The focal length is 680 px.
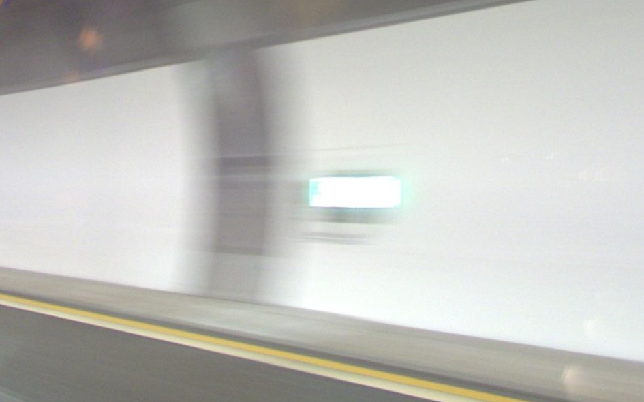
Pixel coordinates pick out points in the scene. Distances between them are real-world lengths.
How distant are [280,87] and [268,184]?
3.87 ft

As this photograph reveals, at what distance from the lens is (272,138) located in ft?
27.0

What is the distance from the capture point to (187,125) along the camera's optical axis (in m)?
9.05

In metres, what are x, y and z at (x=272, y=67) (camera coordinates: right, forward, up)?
(-0.60, 8.00, 1.55)

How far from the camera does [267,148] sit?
829 centimetres

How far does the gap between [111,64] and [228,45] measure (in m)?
2.33

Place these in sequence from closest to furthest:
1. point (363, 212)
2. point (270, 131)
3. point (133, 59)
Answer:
point (363, 212) → point (270, 131) → point (133, 59)

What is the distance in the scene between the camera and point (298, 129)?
7.96m

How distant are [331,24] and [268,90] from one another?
116 centimetres

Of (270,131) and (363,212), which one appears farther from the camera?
(270,131)

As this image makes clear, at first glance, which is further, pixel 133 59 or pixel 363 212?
pixel 133 59

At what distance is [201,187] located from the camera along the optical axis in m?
9.00

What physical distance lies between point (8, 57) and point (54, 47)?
4.59 feet

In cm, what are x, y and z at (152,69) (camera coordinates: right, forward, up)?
(-234, 915, 177)

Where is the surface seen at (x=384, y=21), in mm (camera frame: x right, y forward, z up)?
(626, 6978, 1793)

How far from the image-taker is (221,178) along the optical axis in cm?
867

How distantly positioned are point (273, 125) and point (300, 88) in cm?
61

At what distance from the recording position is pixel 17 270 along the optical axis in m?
10.9

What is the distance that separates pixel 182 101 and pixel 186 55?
624 mm

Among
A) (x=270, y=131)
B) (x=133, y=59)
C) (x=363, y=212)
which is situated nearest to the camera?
(x=363, y=212)

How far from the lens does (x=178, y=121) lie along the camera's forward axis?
9141 mm

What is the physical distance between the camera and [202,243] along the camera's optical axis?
8874 mm
